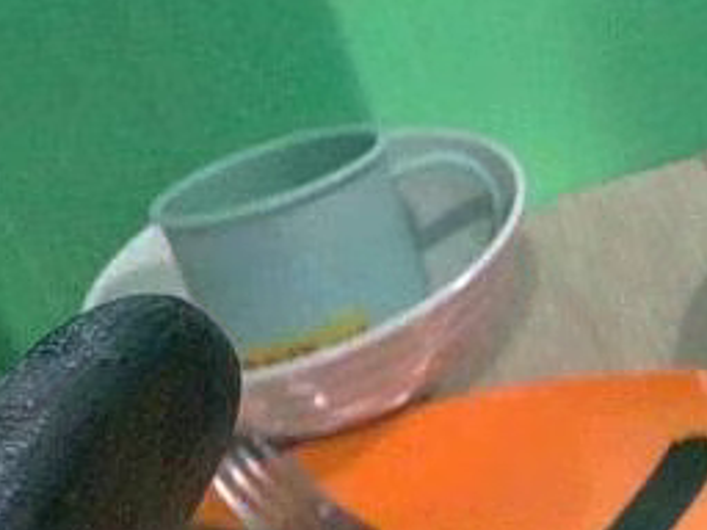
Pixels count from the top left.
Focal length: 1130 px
Query: the depth at the point at (103,122)? Give it in millimeters.
Result: 463
Query: The point at (382,360) to the point at (255,111), how far? Give it in millimeters.
Result: 166
Query: So how far away from us is the point at (1,484) in this picture? Give it in millimeters.
Result: 70
Query: Does the camera see the point at (346,465) at a greater distance than the point at (255,111)?
Result: No.
Query: How much distance separates the camera from the point at (382,360)? Give it in millimeters.
Result: 335
